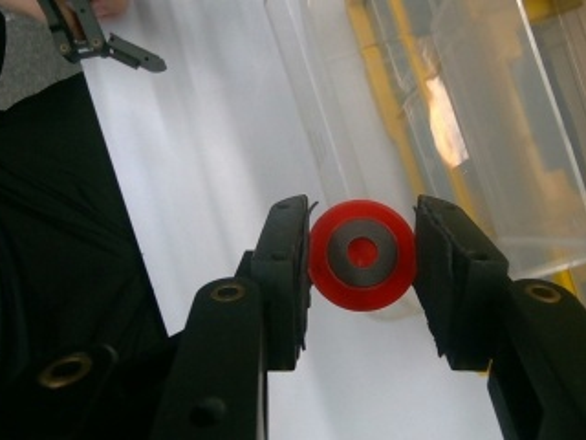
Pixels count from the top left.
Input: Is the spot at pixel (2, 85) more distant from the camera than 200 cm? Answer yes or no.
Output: no
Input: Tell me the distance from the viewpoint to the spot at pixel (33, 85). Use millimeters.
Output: That's 1098 mm.
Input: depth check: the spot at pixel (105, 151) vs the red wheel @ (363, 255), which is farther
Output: I'd go with the spot at pixel (105, 151).
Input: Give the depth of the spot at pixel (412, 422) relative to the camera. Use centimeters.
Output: The spot at pixel (412, 422) sits about 40.6 cm away.
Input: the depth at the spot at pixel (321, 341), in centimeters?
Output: Its depth is about 41.1 cm.
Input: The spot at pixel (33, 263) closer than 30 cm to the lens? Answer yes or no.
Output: no
